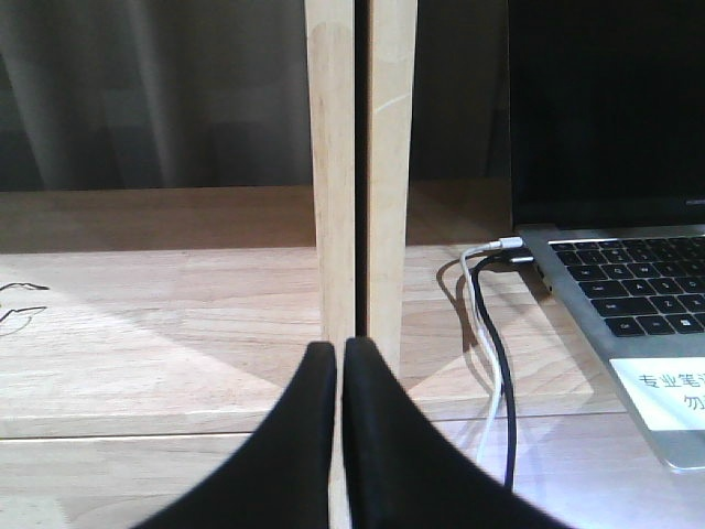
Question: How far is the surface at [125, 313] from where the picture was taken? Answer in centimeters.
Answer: 38.1 cm

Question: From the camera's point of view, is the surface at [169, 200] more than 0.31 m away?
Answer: yes

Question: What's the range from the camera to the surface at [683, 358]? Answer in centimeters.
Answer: 31.6 cm

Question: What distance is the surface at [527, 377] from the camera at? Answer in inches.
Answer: 12.7 in

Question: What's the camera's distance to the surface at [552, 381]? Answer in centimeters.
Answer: 31.9 cm

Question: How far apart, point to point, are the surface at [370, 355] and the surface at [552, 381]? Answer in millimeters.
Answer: 250 mm

